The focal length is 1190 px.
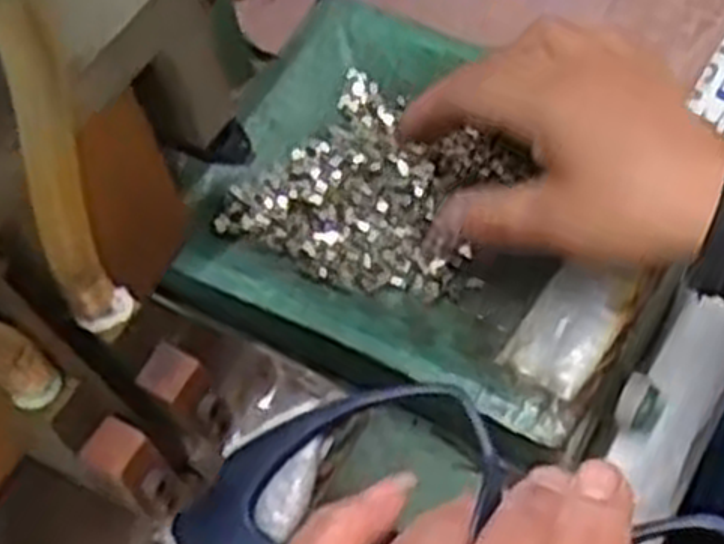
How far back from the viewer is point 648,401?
471mm

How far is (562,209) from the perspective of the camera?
0.402 meters

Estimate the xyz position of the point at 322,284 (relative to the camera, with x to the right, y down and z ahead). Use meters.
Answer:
(-0.015, 0.004, 0.463)

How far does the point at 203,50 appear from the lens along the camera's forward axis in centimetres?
23.7

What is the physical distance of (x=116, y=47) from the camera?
22.0cm

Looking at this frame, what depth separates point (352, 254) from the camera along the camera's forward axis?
469 mm

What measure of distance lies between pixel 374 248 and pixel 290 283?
36 millimetres

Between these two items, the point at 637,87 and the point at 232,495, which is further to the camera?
the point at 637,87

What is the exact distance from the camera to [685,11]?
59.5 centimetres

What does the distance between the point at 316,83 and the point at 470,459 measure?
0.577 feet

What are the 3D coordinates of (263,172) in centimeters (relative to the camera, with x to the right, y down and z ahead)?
(-4.0, -4.1, 49.4)

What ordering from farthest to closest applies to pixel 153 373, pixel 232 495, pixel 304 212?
pixel 304 212
pixel 232 495
pixel 153 373

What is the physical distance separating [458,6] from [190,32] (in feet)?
1.376

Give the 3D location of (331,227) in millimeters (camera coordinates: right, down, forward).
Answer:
(-12, -18, 479)

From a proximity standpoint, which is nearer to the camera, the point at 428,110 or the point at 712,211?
the point at 712,211

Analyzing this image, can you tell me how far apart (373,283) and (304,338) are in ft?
0.110

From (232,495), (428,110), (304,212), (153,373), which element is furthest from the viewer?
(304,212)

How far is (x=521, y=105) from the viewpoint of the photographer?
0.409 meters

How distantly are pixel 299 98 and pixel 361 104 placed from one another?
2.7cm

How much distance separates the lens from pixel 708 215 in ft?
1.282

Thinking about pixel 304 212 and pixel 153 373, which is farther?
pixel 304 212

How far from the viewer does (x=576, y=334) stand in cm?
42.7

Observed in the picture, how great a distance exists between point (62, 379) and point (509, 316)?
249mm
